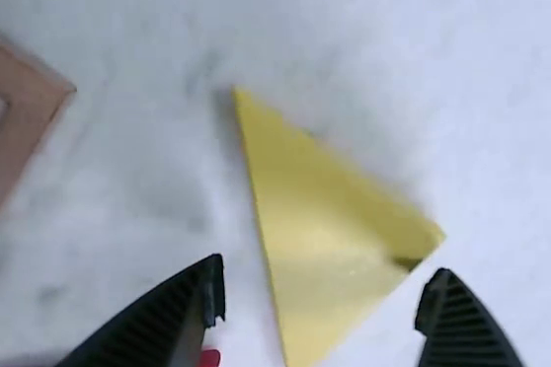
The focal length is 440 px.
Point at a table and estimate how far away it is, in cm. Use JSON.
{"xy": [364, 44], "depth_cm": 10.9}
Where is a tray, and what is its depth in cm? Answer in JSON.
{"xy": [25, 113], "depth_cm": 11.6}
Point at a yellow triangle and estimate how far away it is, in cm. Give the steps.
Pixel: (324, 223)
Edges: (260, 237), (415, 206)
Apparent span = sqrt((415 - 260)^2 + (237 - 206)^2) = 158 px
Actual span ≈ 4.5 cm
Depth = focal length * actual span / apparent span = 440 * 4.5 / 158 = 12.5 cm
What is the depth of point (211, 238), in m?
0.133
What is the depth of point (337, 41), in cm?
10.9
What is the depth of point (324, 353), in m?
0.147
